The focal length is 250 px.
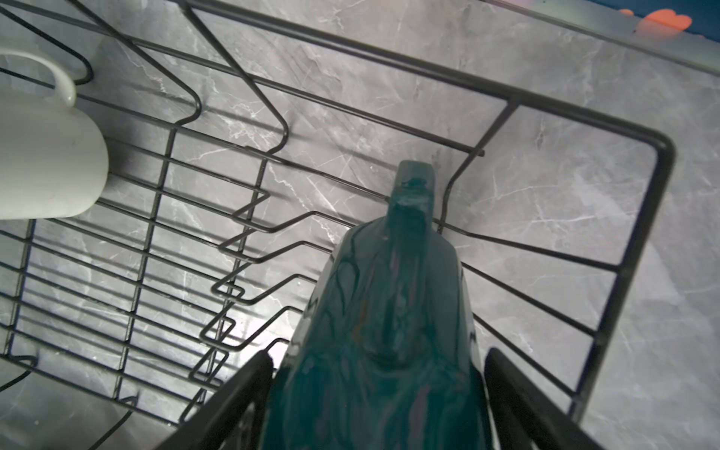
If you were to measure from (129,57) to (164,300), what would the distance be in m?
0.204

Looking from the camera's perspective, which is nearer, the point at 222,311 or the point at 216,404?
the point at 216,404

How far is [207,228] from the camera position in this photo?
223 millimetres

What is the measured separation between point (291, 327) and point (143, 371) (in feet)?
0.495

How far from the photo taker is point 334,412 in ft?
0.206

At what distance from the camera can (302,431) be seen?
0.204 ft

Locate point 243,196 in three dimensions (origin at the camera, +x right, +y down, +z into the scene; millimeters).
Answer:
(-112, -19, 220)

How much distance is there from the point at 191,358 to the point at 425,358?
25.7 centimetres

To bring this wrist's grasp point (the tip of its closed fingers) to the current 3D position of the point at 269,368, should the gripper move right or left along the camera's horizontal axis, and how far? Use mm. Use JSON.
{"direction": "left", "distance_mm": 39}

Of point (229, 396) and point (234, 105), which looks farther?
point (234, 105)

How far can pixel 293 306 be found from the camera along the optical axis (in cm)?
22.2

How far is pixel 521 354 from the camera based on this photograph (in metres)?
0.214

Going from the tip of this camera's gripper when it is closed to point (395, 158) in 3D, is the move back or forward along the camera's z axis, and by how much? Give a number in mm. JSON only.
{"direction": "forward", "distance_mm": 116}

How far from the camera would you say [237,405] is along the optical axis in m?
0.081

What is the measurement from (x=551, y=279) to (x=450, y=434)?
195mm

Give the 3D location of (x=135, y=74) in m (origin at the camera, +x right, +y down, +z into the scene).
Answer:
(-0.208, -0.119, 0.222)

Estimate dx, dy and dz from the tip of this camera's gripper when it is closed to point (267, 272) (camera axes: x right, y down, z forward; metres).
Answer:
(-0.092, -0.007, 0.126)

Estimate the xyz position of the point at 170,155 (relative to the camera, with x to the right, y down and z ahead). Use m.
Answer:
(-0.178, -0.053, 0.222)

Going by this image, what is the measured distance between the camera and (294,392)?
6.7 centimetres

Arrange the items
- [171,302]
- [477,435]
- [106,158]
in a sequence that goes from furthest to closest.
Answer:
[171,302], [106,158], [477,435]

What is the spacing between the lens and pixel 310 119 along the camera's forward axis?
0.213 metres

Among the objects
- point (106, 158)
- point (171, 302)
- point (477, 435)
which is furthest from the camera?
point (171, 302)

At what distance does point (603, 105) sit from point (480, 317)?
18.7 centimetres

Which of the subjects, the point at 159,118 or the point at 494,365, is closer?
the point at 494,365

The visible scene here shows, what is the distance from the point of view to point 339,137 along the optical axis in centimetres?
21.3

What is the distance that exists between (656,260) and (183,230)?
0.400m

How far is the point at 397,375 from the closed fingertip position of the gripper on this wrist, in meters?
0.032
